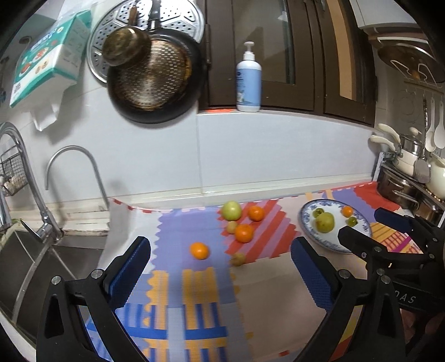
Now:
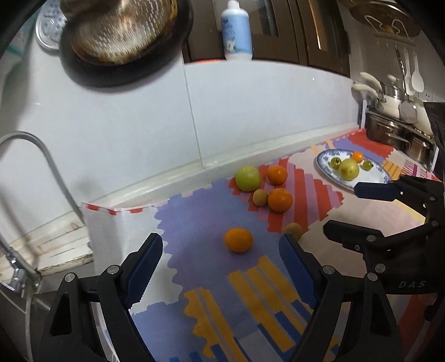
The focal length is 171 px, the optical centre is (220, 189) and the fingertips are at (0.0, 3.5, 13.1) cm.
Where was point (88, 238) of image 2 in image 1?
[109, 219]
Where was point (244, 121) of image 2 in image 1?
[243, 164]
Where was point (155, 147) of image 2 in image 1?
[169, 171]
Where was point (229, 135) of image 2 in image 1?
[227, 173]
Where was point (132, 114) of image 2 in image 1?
[154, 145]
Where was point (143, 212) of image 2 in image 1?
[151, 213]
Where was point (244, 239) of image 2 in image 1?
[203, 251]
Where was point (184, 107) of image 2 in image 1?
[193, 147]
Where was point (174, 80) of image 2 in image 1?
[188, 126]
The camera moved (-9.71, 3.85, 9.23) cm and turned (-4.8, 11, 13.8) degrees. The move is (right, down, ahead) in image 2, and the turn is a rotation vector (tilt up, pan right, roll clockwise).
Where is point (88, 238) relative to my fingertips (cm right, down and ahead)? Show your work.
Same point in image 1: (109, 219)
Lens distortion: too large to triangulate
Depth ≈ 17.2 cm
Right of the camera ≈ -17.7 cm
Down from the camera ≈ 6.6 cm
Offset = (right, down, depth) − fingertips = (-17.7, 6.6, 17.2) − (0.0, 3.5, 13.1) = (-17.7, 3.1, 4.1) cm
Would the fingertips close on that exact spot? no
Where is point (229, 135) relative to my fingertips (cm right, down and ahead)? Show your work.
Same point in image 1: (227, 173)
Lens distortion: small
Corrected for the turn = (227, 173) rotated by (4.8, -11, -13.8) degrees = (188, 161)
Shift in x = 188 − 229 = -41 px
Pixels from centre = 188 − 220 = -32 px
Depth = (focal length × move right − pixels from centre × move ahead) ÷ shift = (171 × (-9.71) − (-32) × 9.23) ÷ (-41) = (-1660.41 − (-295.36)) ÷ (-41) = -1365.05 ÷ (-41) = 33.3 cm
Right of the camera ≈ 1.7 cm
Down from the camera ≈ -10.8 cm
Offset = (right, down, depth) − fingertips = (1.7, -10.8, 33.3) − (0.0, 3.5, 13.1) = (1.7, -14.3, 20.2) cm
Would the fingertips close on that exact spot? no
